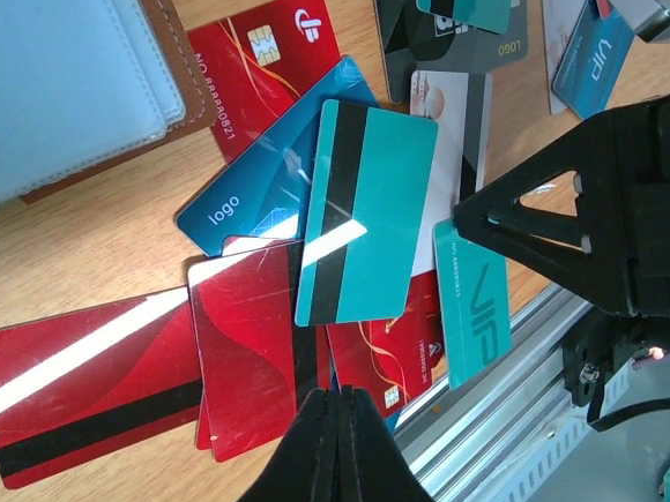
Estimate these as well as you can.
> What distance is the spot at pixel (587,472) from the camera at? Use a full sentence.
The spot at pixel (587,472) is at a depth of 38.6 cm.
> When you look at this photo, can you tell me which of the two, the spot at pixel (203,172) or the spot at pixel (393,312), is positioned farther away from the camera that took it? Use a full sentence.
Between the spot at pixel (393,312) and the spot at pixel (203,172), the one that lies farther from the camera is the spot at pixel (393,312).
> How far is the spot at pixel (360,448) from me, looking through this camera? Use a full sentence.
The image puts the spot at pixel (360,448) at a depth of 6.7 cm.
